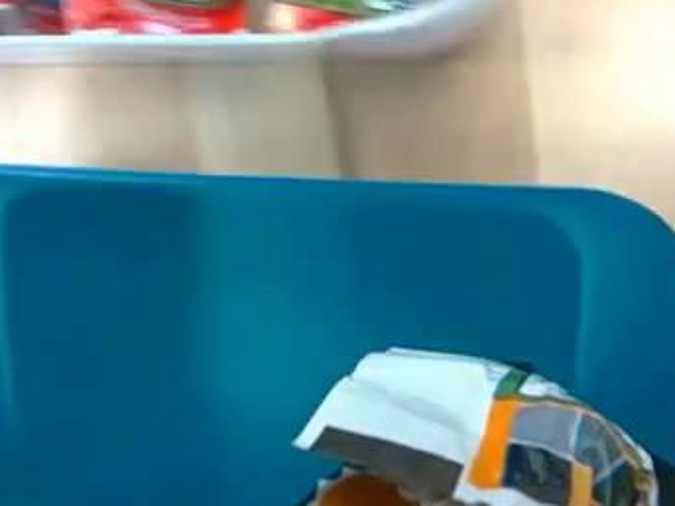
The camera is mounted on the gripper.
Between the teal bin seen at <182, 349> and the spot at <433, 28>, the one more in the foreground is the spot at <433, 28>.
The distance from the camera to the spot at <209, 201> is 17 cm.
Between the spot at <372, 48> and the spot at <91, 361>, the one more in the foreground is the spot at <372, 48>.
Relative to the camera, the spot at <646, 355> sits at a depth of 15 cm.
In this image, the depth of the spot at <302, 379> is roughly 17 cm.
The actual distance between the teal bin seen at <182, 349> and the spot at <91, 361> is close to 3 cm.
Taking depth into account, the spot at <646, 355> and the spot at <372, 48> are 10 cm apart.
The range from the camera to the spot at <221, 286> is 18 cm.
